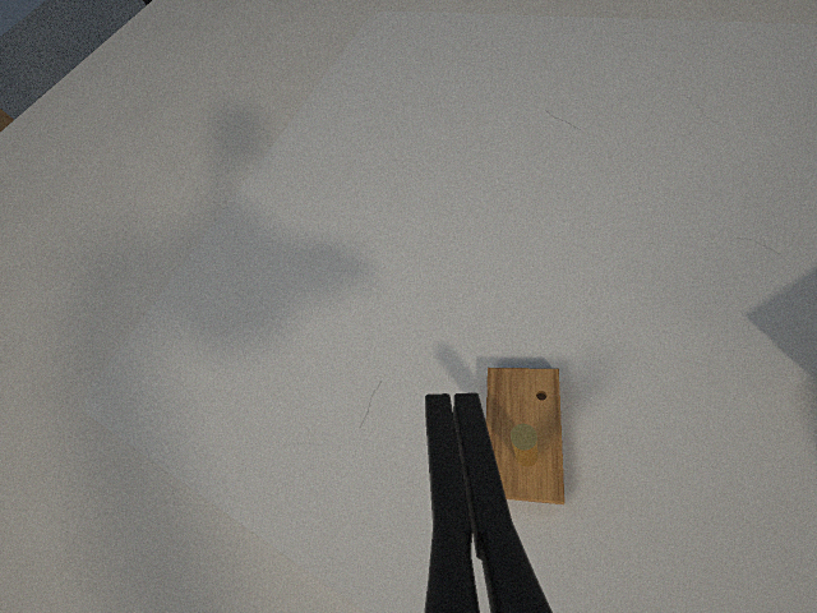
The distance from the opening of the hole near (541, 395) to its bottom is 0.4cm.
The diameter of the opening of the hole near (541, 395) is 0.5cm.
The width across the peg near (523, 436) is 1.0cm.
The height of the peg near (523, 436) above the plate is 4.1cm.
